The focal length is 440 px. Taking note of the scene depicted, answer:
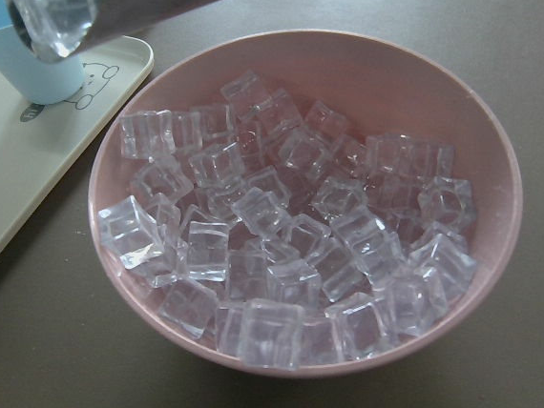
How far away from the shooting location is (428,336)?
0.508 ft

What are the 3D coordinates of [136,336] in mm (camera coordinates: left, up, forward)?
(82, -80, 266)

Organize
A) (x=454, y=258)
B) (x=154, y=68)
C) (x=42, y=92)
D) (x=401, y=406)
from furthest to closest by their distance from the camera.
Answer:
(x=154, y=68), (x=42, y=92), (x=401, y=406), (x=454, y=258)

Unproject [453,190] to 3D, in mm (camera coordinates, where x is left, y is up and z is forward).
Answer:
(-90, 7, 221)

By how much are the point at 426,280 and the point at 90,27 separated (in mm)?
181

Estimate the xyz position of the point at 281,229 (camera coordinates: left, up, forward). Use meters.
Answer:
(-0.005, -0.015, 0.257)

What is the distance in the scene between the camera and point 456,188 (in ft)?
0.726

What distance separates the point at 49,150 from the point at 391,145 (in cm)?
26.7

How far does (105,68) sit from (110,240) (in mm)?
259

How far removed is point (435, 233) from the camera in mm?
208

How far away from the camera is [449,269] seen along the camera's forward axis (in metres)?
0.184

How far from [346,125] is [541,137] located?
0.155 meters

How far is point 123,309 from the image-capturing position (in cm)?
27.6

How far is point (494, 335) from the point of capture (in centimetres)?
25.4

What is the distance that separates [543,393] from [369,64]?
0.669ft

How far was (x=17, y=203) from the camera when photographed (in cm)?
32.6

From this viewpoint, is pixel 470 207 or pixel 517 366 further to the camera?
pixel 517 366

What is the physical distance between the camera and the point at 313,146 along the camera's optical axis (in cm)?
28.0

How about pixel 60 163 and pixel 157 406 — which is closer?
pixel 157 406

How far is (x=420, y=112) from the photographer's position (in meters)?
0.260

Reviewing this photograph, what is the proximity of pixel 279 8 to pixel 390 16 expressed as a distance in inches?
4.27

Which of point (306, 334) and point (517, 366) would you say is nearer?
point (306, 334)

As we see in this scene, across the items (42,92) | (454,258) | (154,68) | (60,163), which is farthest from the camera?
(154,68)
